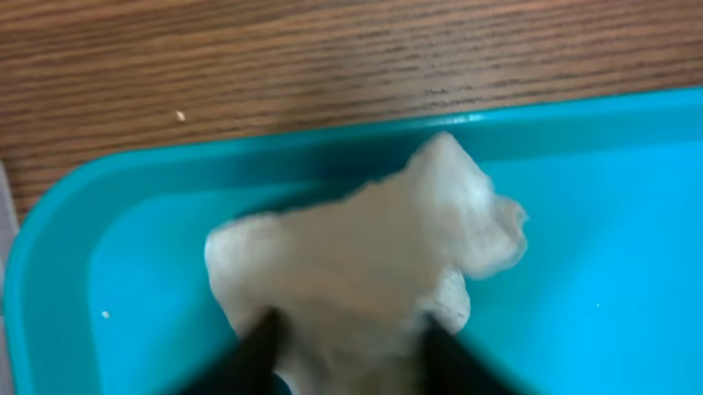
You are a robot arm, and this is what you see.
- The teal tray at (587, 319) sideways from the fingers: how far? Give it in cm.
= right by 7.6
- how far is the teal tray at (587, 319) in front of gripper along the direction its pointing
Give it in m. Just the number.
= 0.014
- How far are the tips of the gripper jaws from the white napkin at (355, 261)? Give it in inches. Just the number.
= 0.7
